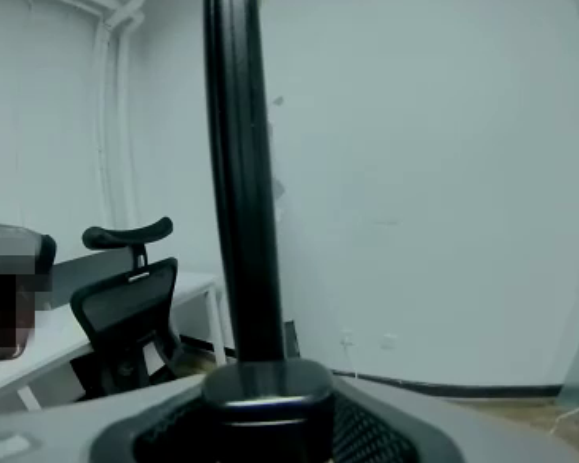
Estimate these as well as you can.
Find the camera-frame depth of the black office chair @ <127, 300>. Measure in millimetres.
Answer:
Around 812 millimeters.
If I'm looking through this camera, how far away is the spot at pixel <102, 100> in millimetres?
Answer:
Around 1344 millimeters.
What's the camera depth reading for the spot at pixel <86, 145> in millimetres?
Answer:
Around 1281 millimeters.
